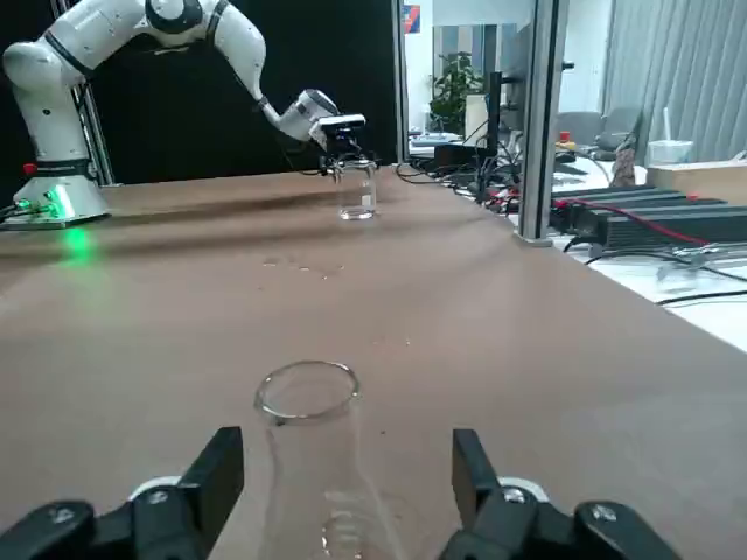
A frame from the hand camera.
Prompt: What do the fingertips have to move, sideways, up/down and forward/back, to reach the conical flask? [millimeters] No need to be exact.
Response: 20mm to the left; 101mm down; 108mm forward

